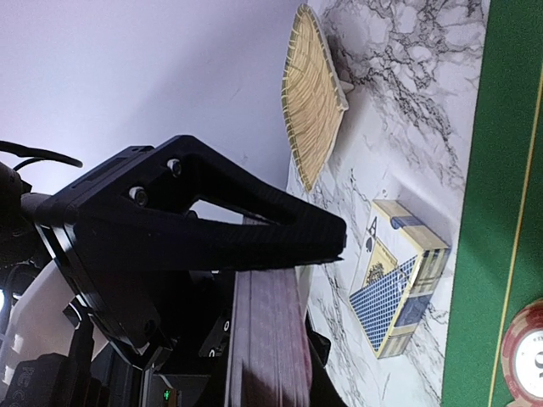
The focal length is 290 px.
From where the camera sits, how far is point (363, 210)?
246 mm

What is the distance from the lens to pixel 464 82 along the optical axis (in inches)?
4.67

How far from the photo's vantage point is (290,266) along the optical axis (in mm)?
88

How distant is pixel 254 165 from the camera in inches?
22.69

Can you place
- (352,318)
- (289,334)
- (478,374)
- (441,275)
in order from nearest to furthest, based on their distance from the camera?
(289,334) → (478,374) → (441,275) → (352,318)

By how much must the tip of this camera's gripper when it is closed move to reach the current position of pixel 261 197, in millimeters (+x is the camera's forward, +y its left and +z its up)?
(10, 2, 53)

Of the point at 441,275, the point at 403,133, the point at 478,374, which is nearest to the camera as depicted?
the point at 478,374

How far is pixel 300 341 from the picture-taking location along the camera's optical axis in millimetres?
72

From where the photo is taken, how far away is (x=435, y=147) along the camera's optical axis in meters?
0.149

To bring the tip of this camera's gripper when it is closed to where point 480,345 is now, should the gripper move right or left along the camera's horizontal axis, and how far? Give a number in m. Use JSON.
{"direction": "right", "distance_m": 0.102}

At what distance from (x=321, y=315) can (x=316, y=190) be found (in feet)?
0.528

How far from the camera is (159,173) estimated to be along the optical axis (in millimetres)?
103

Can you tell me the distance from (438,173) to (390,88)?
0.082 meters

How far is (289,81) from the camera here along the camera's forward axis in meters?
0.398

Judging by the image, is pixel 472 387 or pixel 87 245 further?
pixel 472 387

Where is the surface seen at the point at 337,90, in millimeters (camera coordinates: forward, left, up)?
(215, -57, 88)

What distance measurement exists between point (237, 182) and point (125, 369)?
5053 millimetres

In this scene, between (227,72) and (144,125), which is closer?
(227,72)

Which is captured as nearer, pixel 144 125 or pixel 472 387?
pixel 472 387

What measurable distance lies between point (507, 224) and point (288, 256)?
0.098m

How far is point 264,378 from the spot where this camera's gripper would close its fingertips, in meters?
0.031

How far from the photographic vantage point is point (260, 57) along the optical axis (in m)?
0.458

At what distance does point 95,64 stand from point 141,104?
11.6 centimetres

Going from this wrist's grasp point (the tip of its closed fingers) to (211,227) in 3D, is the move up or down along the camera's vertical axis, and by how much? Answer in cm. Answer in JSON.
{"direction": "up", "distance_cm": 4.4}

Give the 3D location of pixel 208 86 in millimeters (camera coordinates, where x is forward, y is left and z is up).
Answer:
(474, 98, 200)

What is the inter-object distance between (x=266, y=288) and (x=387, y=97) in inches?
7.11

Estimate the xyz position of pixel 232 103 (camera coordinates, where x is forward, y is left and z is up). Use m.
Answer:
(0.499, 0.058, 0.175)
